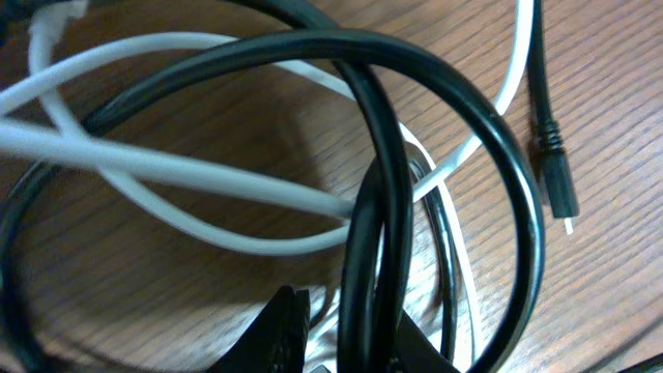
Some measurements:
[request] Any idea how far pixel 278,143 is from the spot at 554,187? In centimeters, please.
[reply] Best guess: 9.2 cm.
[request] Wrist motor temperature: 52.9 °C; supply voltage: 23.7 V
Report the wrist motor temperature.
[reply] The wrist motor temperature is 52.9 °C.
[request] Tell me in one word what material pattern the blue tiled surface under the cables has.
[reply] Wood
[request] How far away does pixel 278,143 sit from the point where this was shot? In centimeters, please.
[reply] 9.2 cm from the camera.
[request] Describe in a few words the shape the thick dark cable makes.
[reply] Curved, overlapping loops
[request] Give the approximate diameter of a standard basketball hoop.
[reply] About 18 inches (46 cm)
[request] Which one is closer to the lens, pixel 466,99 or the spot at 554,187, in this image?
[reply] The nearer one is pixel 466,99.
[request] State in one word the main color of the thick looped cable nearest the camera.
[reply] Black
